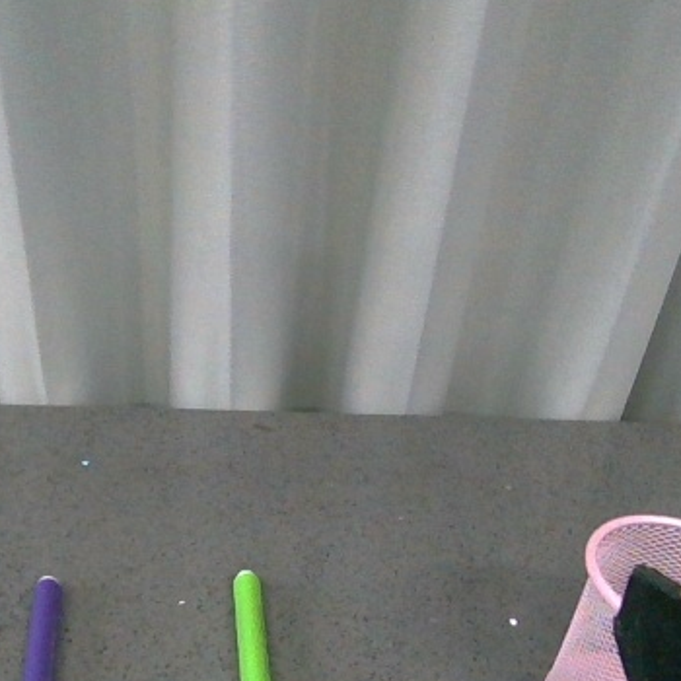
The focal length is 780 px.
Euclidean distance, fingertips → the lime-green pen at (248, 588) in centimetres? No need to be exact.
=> Approximately 36 centimetres.
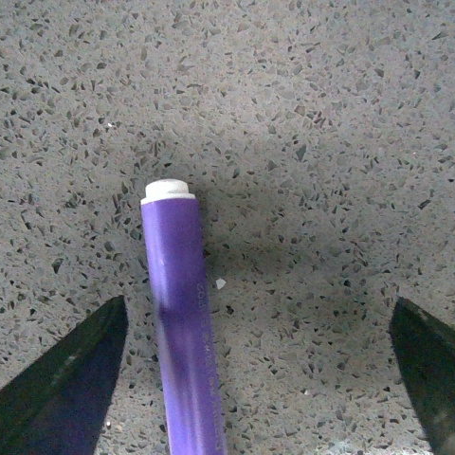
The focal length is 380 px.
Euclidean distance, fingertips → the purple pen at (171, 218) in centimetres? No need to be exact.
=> Approximately 3 centimetres.
